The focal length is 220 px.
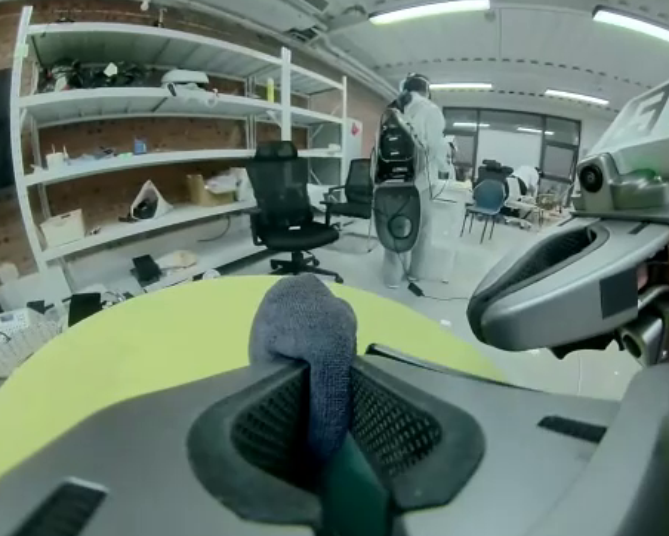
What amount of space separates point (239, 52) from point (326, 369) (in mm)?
2220

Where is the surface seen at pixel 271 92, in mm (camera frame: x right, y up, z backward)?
(-575, 1604, -1661)

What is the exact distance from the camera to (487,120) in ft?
14.562

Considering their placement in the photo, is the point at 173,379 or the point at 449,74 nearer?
the point at 173,379

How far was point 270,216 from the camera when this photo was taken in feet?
5.611

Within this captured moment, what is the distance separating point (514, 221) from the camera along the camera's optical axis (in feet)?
12.276

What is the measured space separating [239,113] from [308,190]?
116.2 cm

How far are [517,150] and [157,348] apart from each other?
701.1 centimetres

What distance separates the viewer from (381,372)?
0.089 meters

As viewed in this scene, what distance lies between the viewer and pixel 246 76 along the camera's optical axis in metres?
1.824

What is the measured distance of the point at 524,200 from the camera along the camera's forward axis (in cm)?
355.4

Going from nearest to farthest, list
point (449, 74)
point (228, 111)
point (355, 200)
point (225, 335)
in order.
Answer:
1. point (225, 335)
2. point (228, 111)
3. point (355, 200)
4. point (449, 74)

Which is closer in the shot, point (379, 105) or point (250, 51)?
point (250, 51)

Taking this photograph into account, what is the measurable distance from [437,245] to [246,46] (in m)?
3.027

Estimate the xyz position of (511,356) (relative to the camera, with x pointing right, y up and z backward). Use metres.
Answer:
(1.081, -0.563, -1.158)

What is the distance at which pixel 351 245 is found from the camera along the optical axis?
8.948 feet

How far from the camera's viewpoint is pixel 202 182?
1475mm

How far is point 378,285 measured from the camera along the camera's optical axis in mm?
1911

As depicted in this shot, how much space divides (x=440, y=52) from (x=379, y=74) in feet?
4.931

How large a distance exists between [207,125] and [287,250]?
1.708 metres

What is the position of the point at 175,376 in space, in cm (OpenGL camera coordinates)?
(-18.2, -13.1, -21.8)

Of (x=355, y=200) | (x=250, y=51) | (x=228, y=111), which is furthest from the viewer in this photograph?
(x=355, y=200)

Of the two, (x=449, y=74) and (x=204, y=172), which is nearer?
(x=204, y=172)
